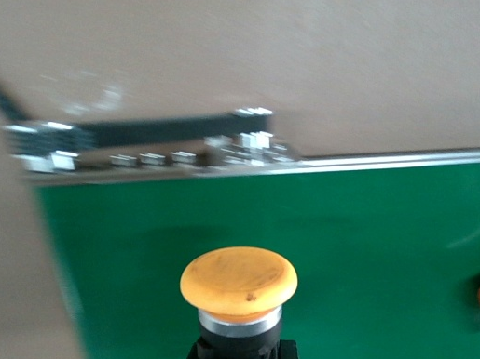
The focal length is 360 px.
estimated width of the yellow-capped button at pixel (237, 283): 4 centimeters
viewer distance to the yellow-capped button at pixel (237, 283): 12 centimeters
